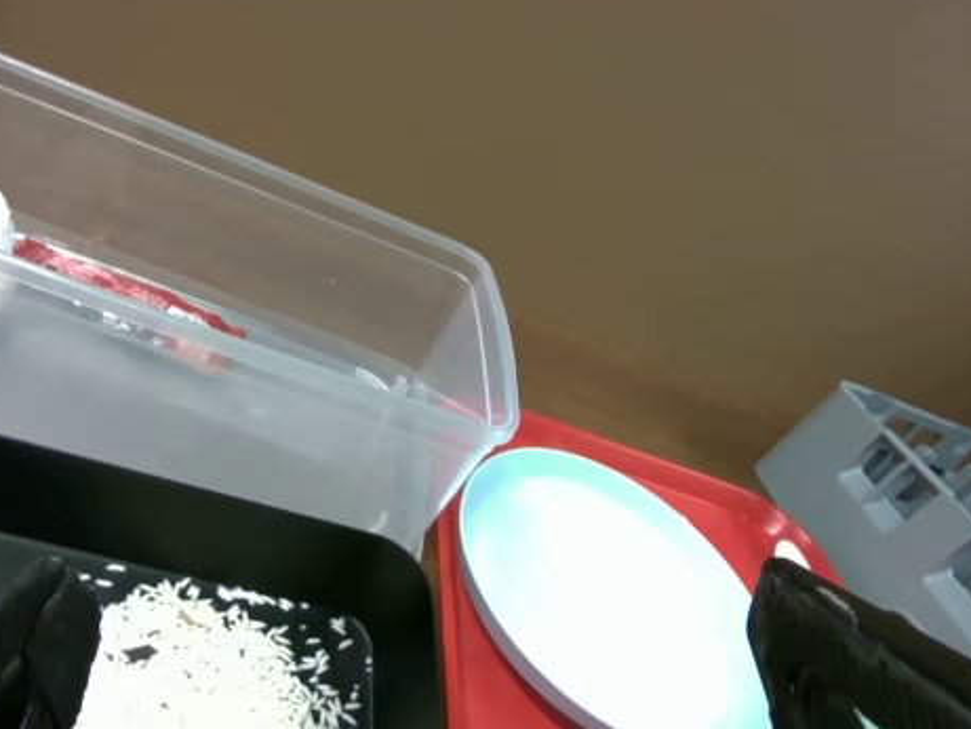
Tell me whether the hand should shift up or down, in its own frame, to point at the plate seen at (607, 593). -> down
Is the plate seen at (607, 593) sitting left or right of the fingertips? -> right
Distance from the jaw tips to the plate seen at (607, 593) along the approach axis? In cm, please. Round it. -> 20
